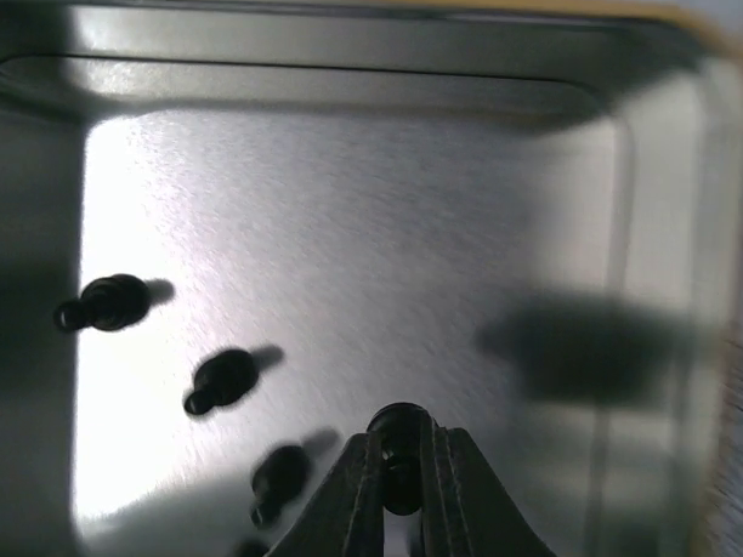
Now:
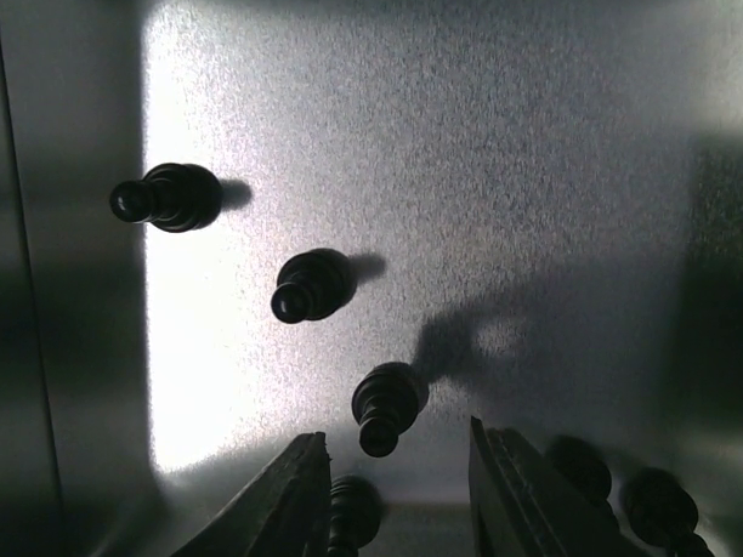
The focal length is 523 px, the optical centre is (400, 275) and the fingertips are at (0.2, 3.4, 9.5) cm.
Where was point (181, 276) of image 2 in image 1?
[110, 364]
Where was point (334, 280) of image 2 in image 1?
[238, 377]
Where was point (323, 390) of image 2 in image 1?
[228, 462]
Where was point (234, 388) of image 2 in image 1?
[152, 459]
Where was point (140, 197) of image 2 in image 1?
[79, 312]
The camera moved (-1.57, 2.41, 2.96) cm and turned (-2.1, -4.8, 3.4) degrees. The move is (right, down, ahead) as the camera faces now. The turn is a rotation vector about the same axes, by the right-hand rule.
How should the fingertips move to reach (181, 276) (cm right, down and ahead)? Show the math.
In image 1: (110, 364)
Lens distortion: small
Without the rotation = (110, 364) rotated by (2.1, 4.8, -3.4) degrees = (171, 356)
Disparity in y = 356 − 276 = 80 px
Pixels from centre = 356 − 275 = 81 px
Depth = (focal length × move down − pixels from centre × move ahead) ÷ disparity = (523 × 2.41 − 81 × 2.96) ÷ 80 = (1260.43 − 239.76) ÷ 80 = 1020.67 ÷ 80 = 12.8 cm
Right of the camera = (x − centre x) × depth ÷ focal length = (181 − 400) × 12.8 ÷ 523 = -5.4 cm
Down from the camera = (y − centre y) × depth ÷ focal length = (276 − 275) × 12.8 ÷ 523 = 0.0 cm
From the fingertips = (right, down, depth) − fingertips = (-5.4, 0.0, 12.8) − (0.2, 3.4, 9.5) = (-5.6, -3.4, 3.3) cm
If I closed now, would that point be between the fingertips? no
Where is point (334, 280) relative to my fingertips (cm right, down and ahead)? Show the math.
In image 1: (238, 377)
Lens distortion: small
Without the rotation = (238, 377) rotated by (2.1, 4.8, -3.4) degrees = (291, 363)
Disparity in y = 363 − 280 = 83 px
Pixels from centre = 363 − 275 = 88 px
Depth = (focal length × move down − pixels from centre × move ahead) ÷ disparity = (523 × 2.41 − 88 × 2.96) ÷ 83 = (1260.43 − 260.48) ÷ 83 = 999.95 ÷ 83 = 12.0 cm
Right of the camera = (x − centre x) × depth ÷ focal length = (334 − 400) × 12.0 ÷ 523 = -1.5 cm
Down from the camera = (y − centre y) × depth ÷ focal length = (280 − 275) × 12.0 ÷ 523 = 0.1 cm
From the fingertips = (right, down, depth) − fingertips = (-1.5, 0.1, 12.0) − (0.2, 3.4, 9.5) = (-1.7, -3.3, 2.5) cm
If I closed now, would that point be between the fingertips? no
